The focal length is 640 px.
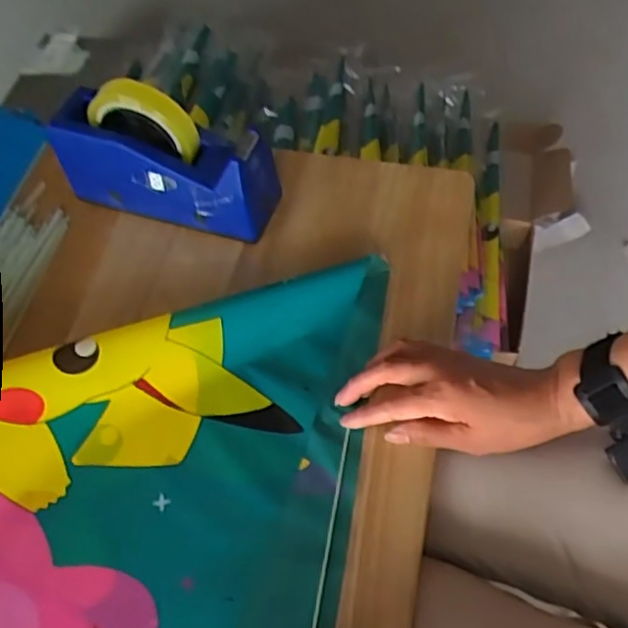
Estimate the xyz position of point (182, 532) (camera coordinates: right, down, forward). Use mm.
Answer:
(-99, 165, 484)

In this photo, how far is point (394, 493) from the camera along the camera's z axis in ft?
1.609

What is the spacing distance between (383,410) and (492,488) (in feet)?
0.323

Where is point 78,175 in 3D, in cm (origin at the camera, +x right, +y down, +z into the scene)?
(-23.4, -13.8, 63.8)

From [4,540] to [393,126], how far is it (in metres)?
1.000

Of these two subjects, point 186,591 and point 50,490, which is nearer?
point 186,591

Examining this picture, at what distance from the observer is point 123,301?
599mm

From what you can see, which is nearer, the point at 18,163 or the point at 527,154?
the point at 18,163

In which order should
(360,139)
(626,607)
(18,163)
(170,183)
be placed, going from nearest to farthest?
(626,607)
(170,183)
(18,163)
(360,139)

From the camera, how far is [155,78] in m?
1.427

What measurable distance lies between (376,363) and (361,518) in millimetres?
120

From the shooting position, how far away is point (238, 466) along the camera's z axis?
1.671 feet

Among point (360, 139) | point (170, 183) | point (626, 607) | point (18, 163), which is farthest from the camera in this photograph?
point (360, 139)

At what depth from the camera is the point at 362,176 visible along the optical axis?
2.153 ft

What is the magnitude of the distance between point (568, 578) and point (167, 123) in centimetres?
49.1

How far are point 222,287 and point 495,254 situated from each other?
63.9cm

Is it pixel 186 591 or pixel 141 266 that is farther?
pixel 141 266

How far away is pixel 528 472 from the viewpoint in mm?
474

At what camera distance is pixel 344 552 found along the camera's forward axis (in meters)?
0.470

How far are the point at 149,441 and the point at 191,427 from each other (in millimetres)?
35

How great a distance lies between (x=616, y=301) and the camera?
118.8 centimetres

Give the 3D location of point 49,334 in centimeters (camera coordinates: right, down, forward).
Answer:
(-26.7, 2.1, 64.8)

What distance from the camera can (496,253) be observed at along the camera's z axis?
110.0 cm
